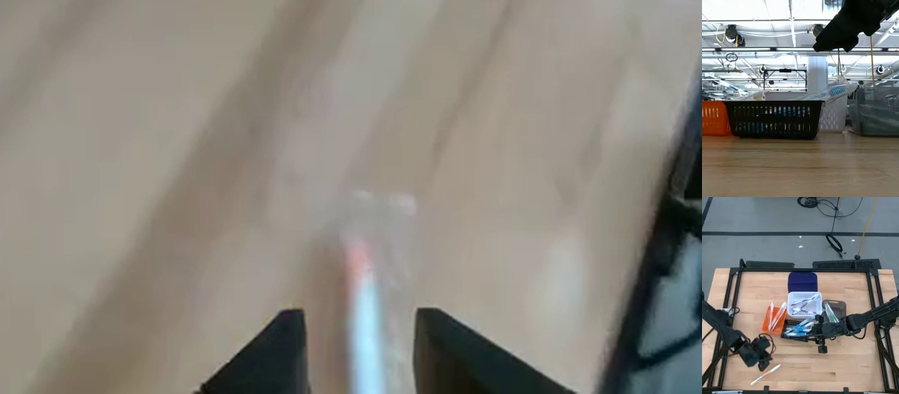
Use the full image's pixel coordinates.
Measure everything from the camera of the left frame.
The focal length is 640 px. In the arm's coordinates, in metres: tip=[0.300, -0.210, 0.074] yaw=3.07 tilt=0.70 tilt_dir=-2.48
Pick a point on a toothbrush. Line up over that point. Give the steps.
Toothbrush: at (356, 297)
Spot straight below the gripper: (186, 313)
Error right in the picture ≈ 0.052 m
Error up in the picture ≈ 0.004 m
Picture right, in the arm's axes = (cos(yaw), sin(yaw)) = (cos(3.07), sin(3.07)) = (-0.997, 0.072)
Picture up, in the arm's axes = (-sin(yaw), cos(yaw)) = (-0.072, -0.997)
Move = error right × picture right + error up × picture up = 0.052 × (-0.997, 0.072) + 0.004 × (-0.072, -0.997) = (-0.052, 0.000) m
New position = tip + move = (0.300, -0.210) + (-0.052, 0.000) = (0.248, -0.210) m
Length of the move = √((-0.052)² + 0.000²) = 0.052 m
Lined up before the move (within 0.02 m)? 0.052 ≥ 0.02, so no
